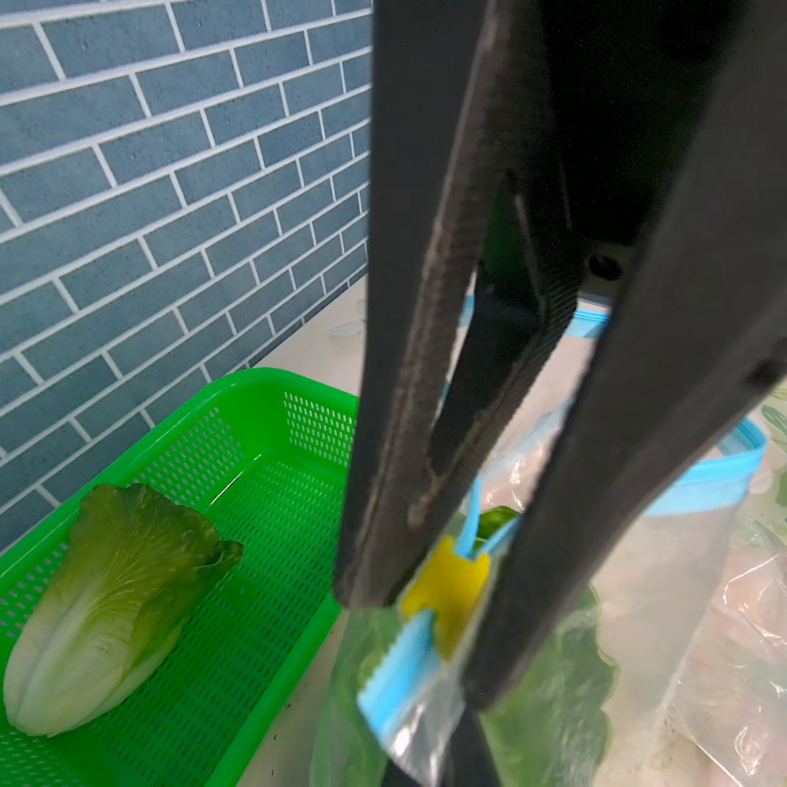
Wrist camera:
Input: What gripper opening do I need for the loose cabbage @ (116, 599)?
Output: 103 mm
Input: Out of the loose cabbage @ (116, 599) and the green basket @ (246, 378), which is closer in?
Output: The loose cabbage
